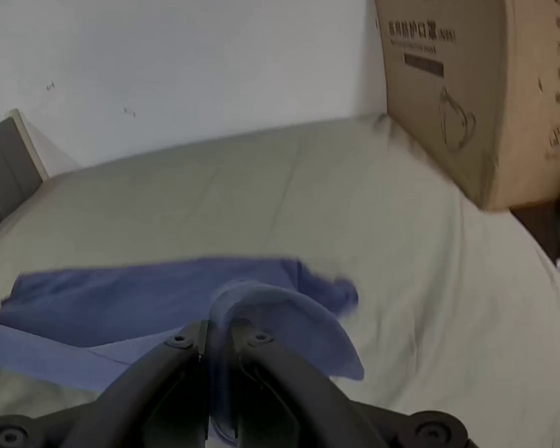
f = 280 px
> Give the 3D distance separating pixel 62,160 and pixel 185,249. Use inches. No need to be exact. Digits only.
40
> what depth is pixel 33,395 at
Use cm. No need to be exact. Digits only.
24
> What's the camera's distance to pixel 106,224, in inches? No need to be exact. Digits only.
23
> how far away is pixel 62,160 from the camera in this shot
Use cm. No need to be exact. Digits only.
100
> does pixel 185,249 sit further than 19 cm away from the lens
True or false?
true
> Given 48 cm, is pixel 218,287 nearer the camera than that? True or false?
true
